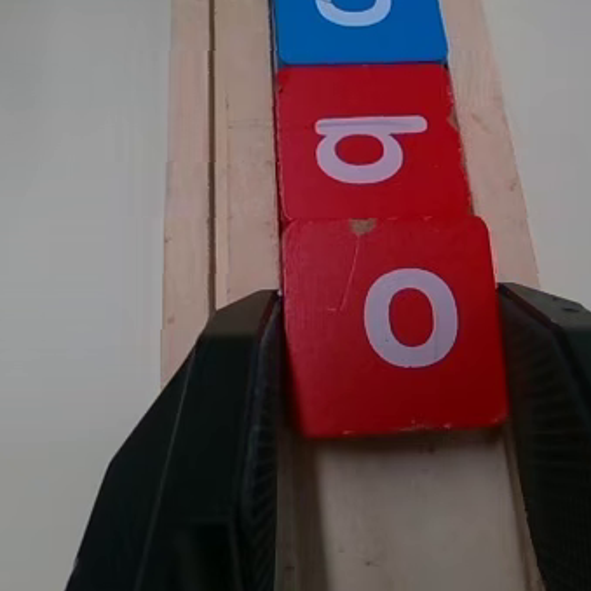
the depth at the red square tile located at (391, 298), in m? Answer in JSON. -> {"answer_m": 0.09}
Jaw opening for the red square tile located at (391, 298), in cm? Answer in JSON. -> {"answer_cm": 3}
